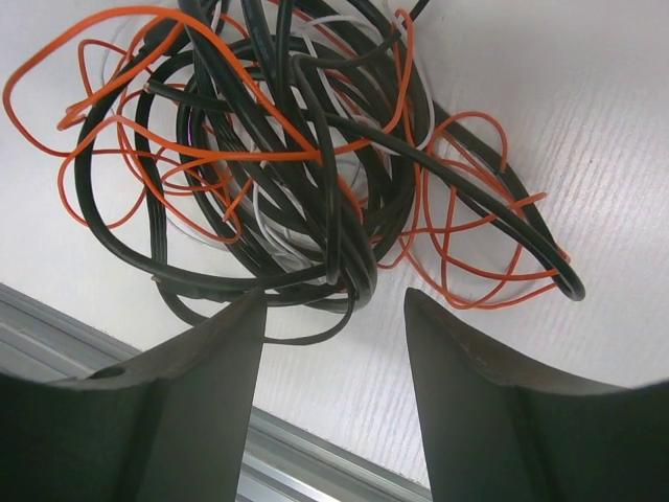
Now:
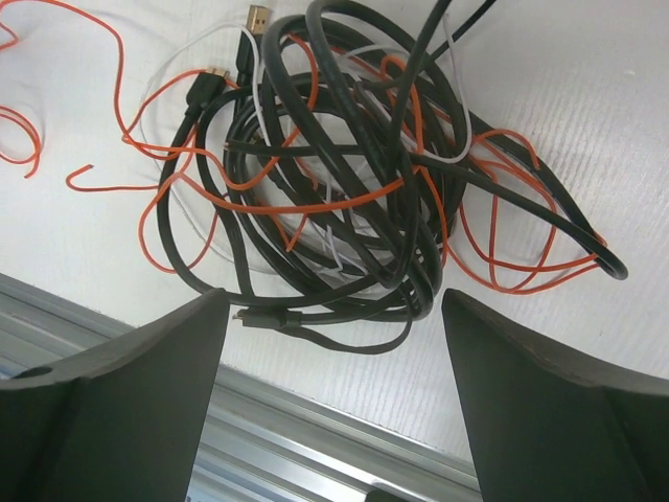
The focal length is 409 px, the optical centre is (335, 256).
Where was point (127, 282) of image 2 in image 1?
[133, 302]
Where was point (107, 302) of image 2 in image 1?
[112, 321]
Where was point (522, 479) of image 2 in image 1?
on the gripper
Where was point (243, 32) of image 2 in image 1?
hidden
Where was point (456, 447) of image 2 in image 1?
out of view
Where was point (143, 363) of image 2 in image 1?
on the gripper
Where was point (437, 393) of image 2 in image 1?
hidden
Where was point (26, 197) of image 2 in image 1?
[34, 208]
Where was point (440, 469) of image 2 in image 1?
out of view
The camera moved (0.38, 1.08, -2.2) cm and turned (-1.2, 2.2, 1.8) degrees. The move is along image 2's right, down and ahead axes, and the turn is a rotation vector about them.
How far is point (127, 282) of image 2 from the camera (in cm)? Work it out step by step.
Same point in image 1: (133, 302)
Lens distortion: small
Without the rotation = (133, 302) rotated by (1.2, -2.2, -1.8) degrees = (115, 301)
Parallax in y = 301 - 282 = 19 px
Pixels from centre = 301 - 256 = 45 px
Depth = (focal length * move down - pixels from centre * move ahead) / parallax = (409 * 1.08 - 45 * (-2.2)) / 19 = (441.72 - (-99)) / 19 = 540.72 / 19 = 28.5 cm
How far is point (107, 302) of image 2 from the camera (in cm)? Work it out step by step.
Same point in image 1: (112, 321)
Lens distortion: small
Without the rotation = (112, 321) rotated by (1.2, -2.2, -1.8) degrees = (94, 321)
Parallax in y = 321 - 302 = 19 px
Pixels from centre = 321 - 256 = 65 px
Depth = (focal length * move down - pixels from centre * move ahead) / parallax = (409 * 1.08 - 65 * (-2.2)) / 19 = (441.72 - (-143)) / 19 = 584.72 / 19 = 30.8 cm
